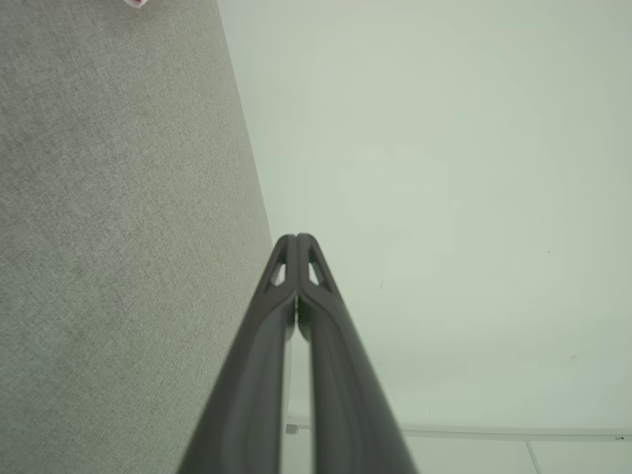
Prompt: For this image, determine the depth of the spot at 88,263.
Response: Approximately 0.152 metres.

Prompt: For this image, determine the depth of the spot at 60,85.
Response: Approximately 0.132 metres.

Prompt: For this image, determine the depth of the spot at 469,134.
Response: Approximately 0.587 metres.

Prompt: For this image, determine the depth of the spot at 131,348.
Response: Approximately 0.185 metres.

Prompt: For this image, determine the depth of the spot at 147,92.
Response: Approximately 0.194 metres.

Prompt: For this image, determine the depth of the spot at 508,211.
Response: Approximately 0.677 metres.

